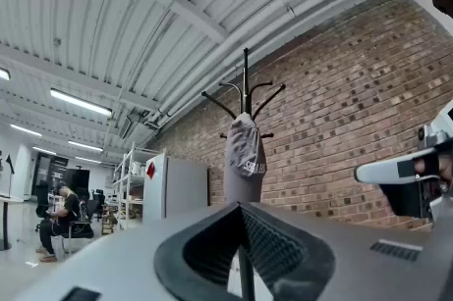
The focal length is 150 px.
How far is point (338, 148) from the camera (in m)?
0.935
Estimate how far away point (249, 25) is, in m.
1.280
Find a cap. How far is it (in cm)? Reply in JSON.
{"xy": [245, 159], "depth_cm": 41.6}
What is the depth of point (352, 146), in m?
0.878
